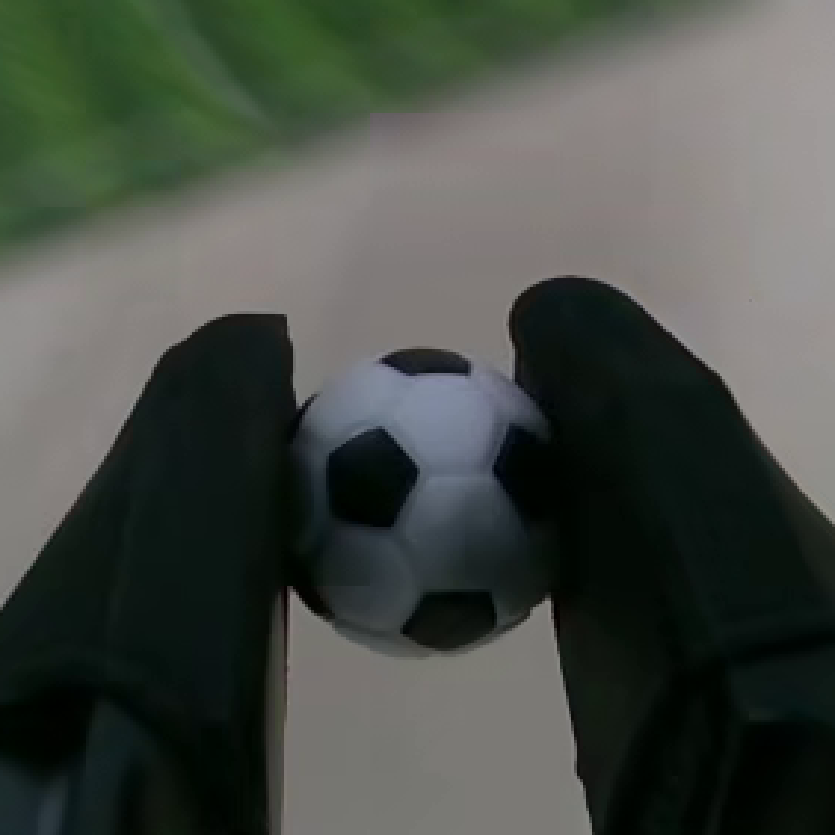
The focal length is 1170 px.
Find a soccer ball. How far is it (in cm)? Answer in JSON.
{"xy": [418, 448], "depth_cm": 8.1}
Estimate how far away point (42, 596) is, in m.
0.064
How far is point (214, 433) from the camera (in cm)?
7.5
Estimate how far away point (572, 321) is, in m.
0.089
